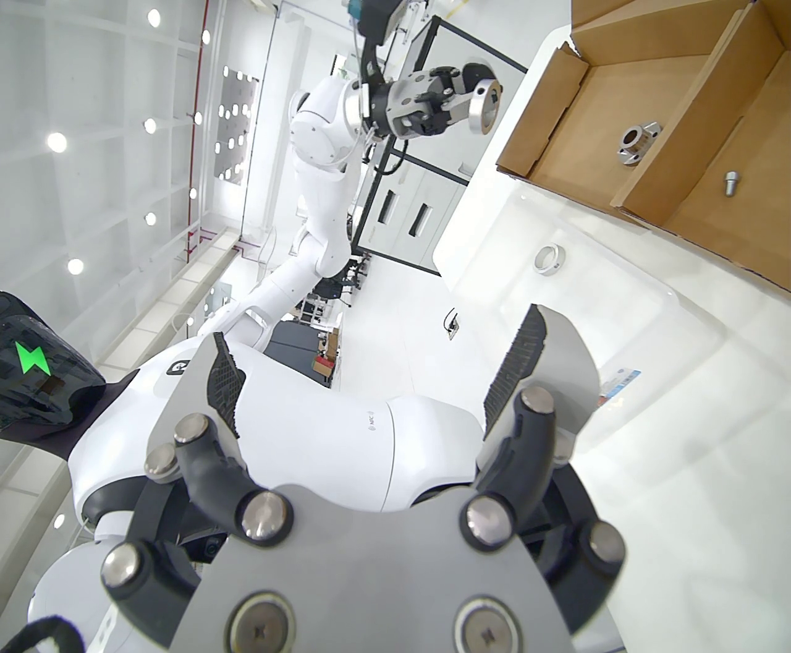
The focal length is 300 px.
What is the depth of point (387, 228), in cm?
110.5
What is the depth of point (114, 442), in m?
0.357
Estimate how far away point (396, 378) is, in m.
2.952
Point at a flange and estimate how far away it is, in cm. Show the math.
Pixel: (634, 143)
Endpoints: (621, 162), (649, 123)
Span in the image = sqrt((649 - 621)**2 + (162 - 123)**2) = 48 px
Physical span ~ 5.3 cm
Depth = focal length * physical span / span in the image = 300 * 5.3 / 48 = 33.1 cm
